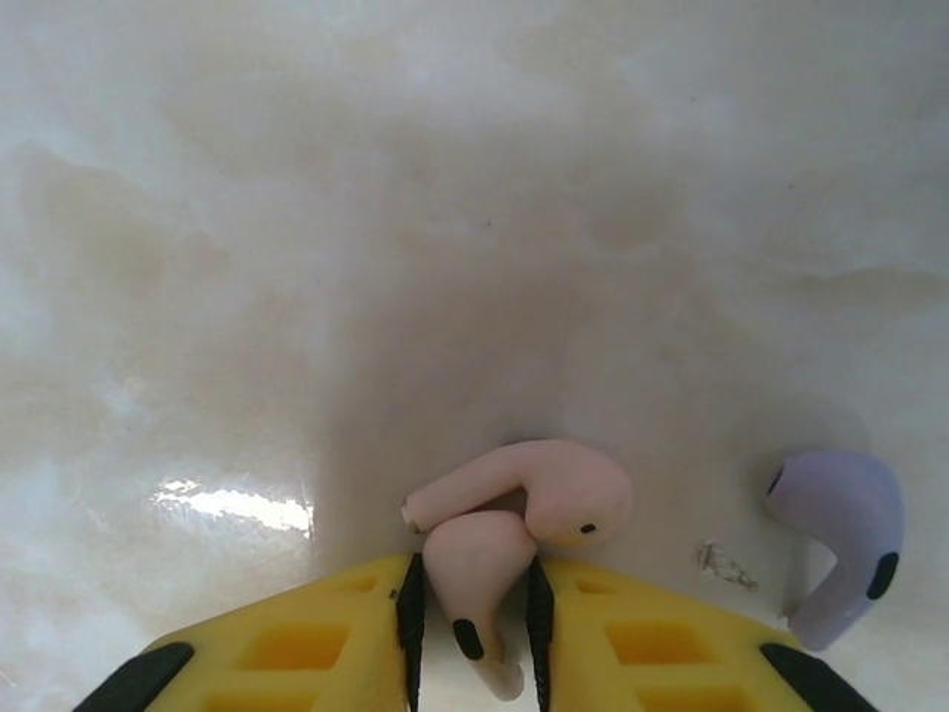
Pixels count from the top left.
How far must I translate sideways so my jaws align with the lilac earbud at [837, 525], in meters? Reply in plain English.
With respect to the gripper tips, the lateral displacement of the lilac earbud at [837, 525] is 0.048 m to the right.

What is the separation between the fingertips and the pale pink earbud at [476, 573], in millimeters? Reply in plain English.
From the end effector fingertips to the pale pink earbud at [476, 573] it is 11 mm.

